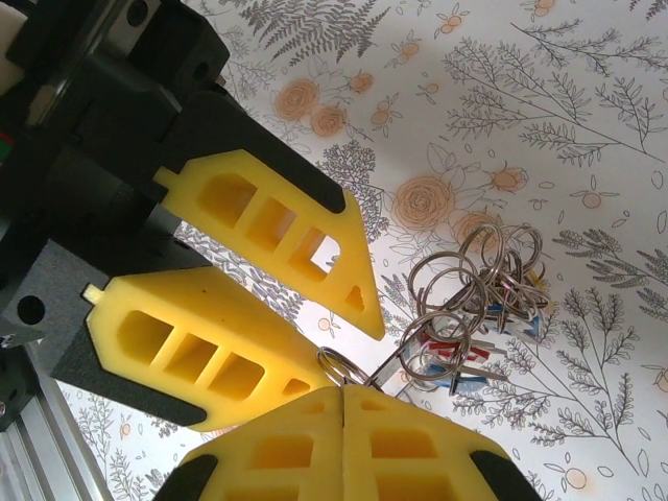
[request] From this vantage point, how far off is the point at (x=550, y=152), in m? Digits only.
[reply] 0.250
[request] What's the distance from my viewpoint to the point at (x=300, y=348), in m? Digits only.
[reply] 0.112
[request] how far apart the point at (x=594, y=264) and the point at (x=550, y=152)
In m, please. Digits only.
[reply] 0.074
